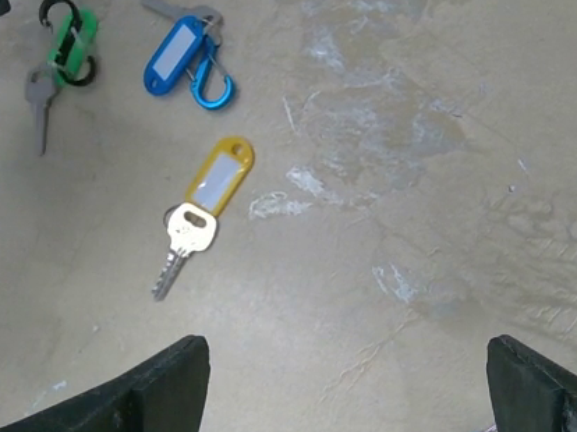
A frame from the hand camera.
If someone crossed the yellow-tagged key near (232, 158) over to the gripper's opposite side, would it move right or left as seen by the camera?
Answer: right
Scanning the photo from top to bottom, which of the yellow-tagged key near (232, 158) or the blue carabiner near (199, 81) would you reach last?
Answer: the yellow-tagged key
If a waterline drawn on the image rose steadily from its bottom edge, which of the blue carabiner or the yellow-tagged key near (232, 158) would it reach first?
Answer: the yellow-tagged key
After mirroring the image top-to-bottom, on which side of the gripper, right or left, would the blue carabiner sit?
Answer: left
